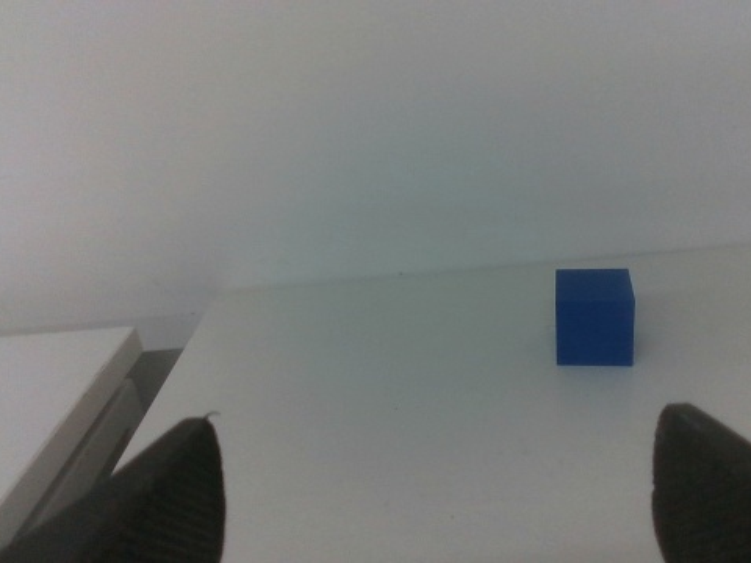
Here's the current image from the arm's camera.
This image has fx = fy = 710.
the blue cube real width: 0.05 m
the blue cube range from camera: 0.47 m
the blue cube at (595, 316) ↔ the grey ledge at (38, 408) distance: 0.40 m
